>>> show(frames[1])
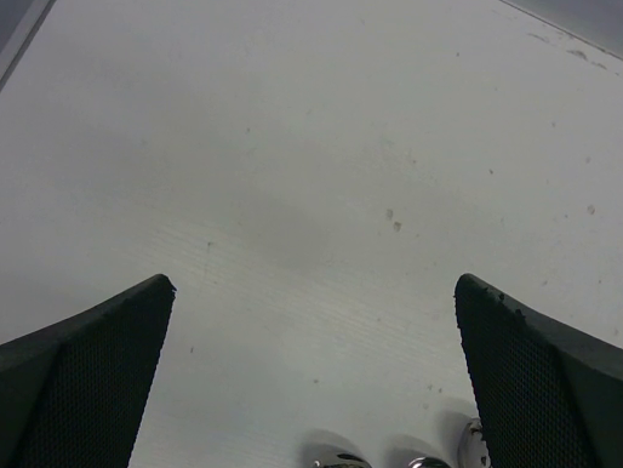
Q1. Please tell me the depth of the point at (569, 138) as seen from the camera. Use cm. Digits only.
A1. 41.0

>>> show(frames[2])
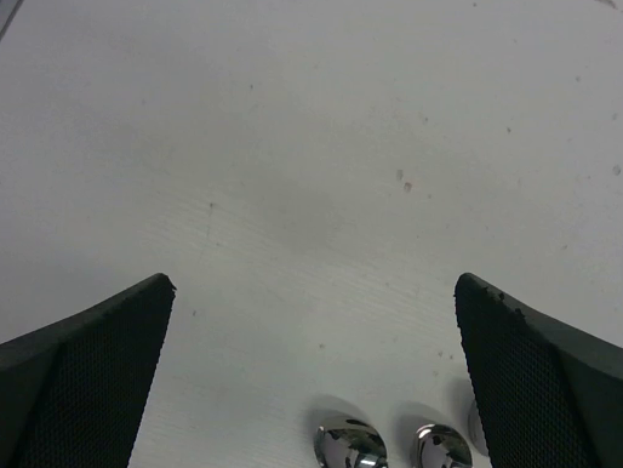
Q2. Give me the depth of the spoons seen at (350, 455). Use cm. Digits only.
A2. 29.3

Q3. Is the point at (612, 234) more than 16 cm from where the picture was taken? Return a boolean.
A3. True

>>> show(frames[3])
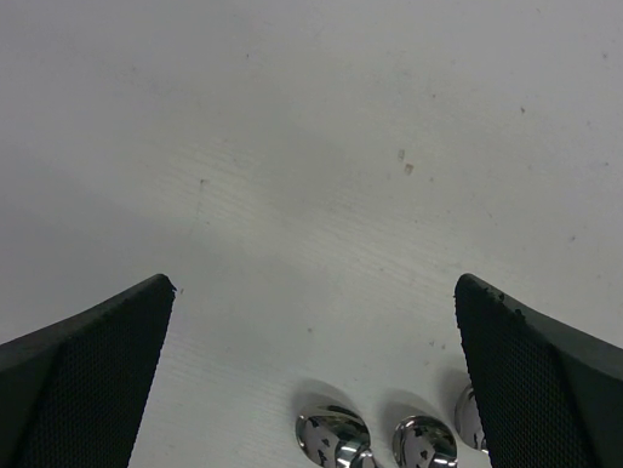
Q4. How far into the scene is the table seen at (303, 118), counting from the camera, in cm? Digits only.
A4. 33.0

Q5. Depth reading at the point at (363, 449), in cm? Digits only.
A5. 30.3

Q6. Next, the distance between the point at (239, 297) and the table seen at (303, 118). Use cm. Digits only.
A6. 13.1

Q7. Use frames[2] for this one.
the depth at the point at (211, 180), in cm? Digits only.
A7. 33.7

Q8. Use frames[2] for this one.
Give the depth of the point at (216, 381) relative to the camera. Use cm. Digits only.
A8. 31.8

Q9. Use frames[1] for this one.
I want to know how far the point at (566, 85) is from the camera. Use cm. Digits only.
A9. 42.0

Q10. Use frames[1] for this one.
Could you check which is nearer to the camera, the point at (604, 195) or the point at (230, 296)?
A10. point at (230, 296)

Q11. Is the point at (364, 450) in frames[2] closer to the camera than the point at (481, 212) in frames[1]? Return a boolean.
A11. True

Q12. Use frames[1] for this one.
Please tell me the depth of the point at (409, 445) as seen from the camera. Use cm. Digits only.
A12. 33.9

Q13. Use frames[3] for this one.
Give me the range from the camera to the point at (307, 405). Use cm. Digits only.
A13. 31.5

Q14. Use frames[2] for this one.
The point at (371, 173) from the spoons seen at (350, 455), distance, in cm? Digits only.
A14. 19.2

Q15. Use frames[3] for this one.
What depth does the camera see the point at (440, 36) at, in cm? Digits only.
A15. 33.9

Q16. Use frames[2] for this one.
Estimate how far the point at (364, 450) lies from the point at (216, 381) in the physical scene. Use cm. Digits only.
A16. 10.6

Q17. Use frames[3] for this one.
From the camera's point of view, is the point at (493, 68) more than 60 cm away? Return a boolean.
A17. False

